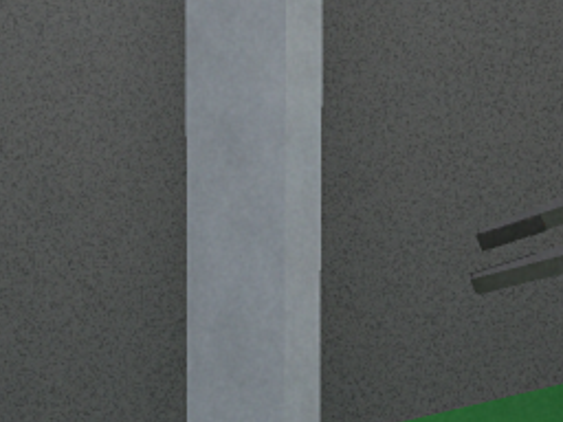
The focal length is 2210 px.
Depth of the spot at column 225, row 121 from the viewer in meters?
2.16 m.
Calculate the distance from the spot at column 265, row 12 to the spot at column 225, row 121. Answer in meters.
0.12 m.
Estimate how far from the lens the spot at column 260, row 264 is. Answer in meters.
2.14 m.
